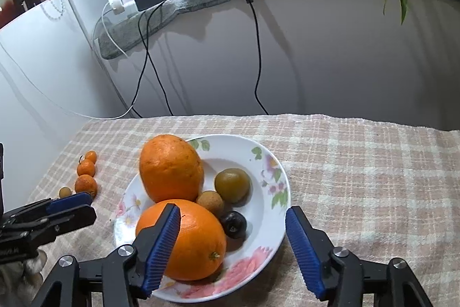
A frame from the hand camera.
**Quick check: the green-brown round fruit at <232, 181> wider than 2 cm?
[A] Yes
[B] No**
A

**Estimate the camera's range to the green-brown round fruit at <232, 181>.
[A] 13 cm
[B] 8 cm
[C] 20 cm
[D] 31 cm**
C

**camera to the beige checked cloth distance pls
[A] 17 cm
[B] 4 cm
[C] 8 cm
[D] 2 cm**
A

